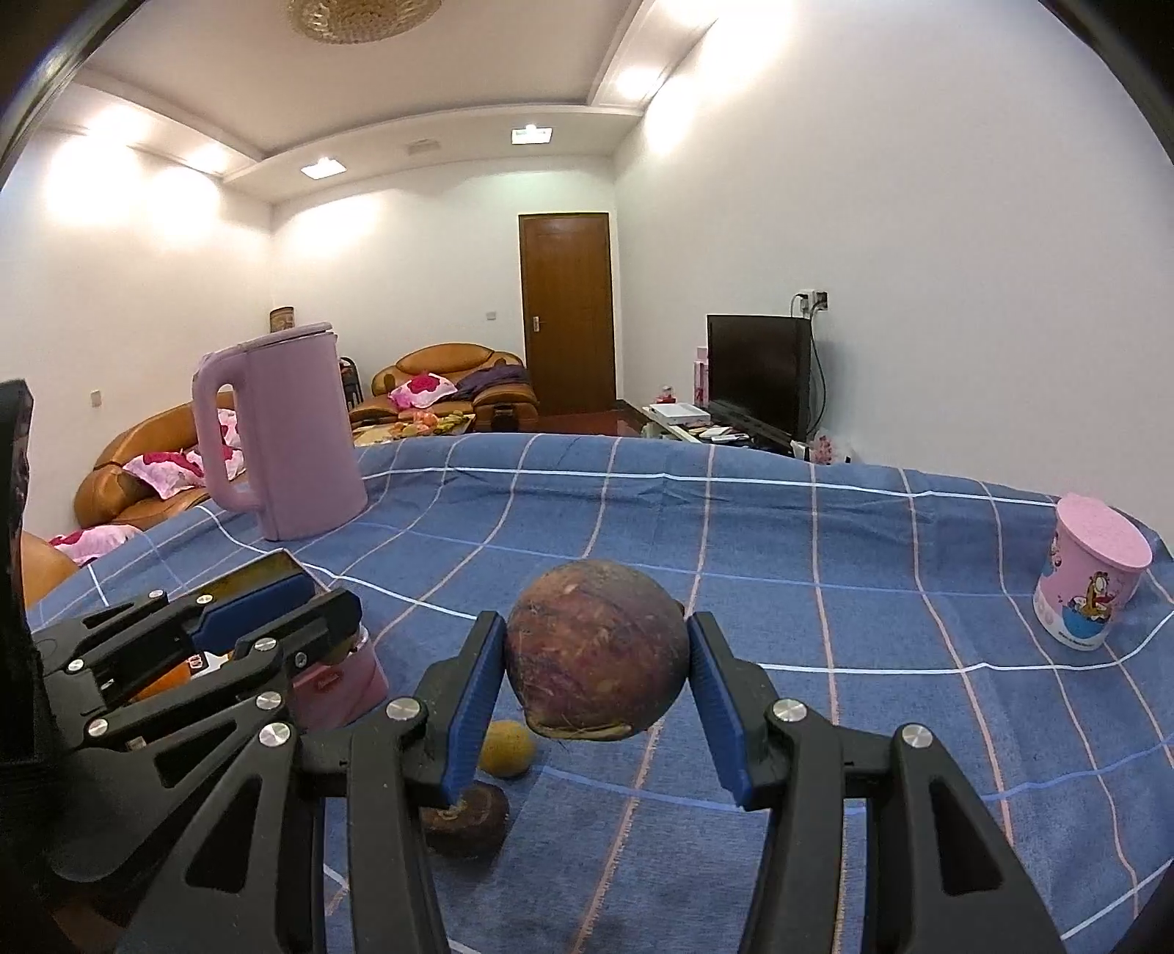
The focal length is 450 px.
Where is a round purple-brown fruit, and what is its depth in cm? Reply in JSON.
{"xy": [596, 643], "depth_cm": 9.7}
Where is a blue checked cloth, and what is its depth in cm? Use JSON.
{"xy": [878, 591], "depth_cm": 27.5}
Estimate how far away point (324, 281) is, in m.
3.46
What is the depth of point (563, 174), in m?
3.58
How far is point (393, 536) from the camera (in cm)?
39.4
